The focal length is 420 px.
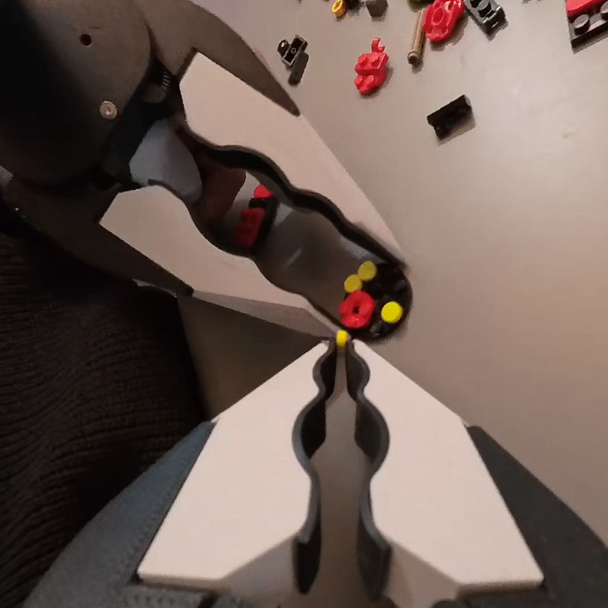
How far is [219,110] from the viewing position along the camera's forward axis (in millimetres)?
171

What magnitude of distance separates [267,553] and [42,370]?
0.21m

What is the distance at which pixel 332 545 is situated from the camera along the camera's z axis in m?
0.15

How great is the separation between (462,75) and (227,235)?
151 mm

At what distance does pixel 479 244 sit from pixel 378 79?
0.356 ft

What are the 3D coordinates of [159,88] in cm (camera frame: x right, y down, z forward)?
(-4.9, -7.3, 17.2)

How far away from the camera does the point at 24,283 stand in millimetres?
267

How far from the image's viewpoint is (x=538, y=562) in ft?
0.19

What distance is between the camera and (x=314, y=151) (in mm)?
170

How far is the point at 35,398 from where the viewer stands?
0.22 metres

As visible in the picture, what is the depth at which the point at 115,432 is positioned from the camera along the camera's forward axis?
0.20 m

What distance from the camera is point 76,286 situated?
11.00 inches

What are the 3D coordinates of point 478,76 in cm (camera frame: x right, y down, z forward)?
(7.2, -9.0, 18.6)

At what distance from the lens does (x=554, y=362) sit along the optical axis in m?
0.12

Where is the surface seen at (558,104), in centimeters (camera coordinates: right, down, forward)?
(9.0, -6.9, 15.7)

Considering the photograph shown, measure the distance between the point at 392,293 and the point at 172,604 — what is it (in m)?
0.14
